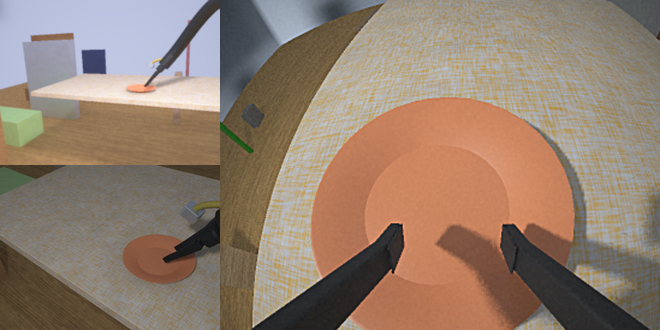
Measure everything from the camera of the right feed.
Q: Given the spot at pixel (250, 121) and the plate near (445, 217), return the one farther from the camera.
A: spot at pixel (250, 121)
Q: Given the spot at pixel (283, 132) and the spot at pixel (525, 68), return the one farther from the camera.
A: spot at pixel (283, 132)
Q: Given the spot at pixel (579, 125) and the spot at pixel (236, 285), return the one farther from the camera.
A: spot at pixel (236, 285)
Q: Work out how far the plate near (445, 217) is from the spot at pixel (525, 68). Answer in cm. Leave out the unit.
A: 18.1
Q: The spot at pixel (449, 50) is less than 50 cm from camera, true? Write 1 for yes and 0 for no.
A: 1
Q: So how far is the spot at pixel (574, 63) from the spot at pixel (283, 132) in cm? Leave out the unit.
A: 226.2
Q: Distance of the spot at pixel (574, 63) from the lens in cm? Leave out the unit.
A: 20.7
